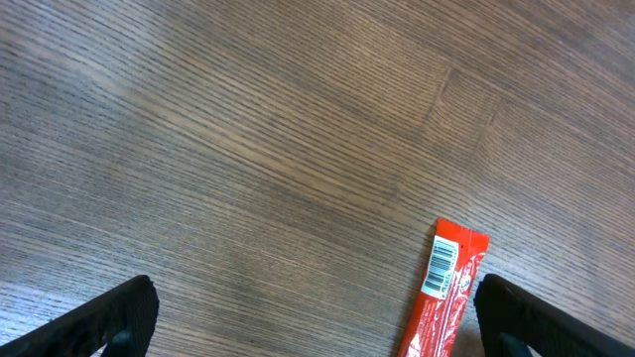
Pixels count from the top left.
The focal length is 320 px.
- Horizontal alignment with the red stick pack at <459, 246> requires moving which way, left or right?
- Right.
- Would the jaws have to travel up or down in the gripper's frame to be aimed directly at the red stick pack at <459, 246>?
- Down.
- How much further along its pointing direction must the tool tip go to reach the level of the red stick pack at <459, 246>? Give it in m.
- Around 0.077 m.
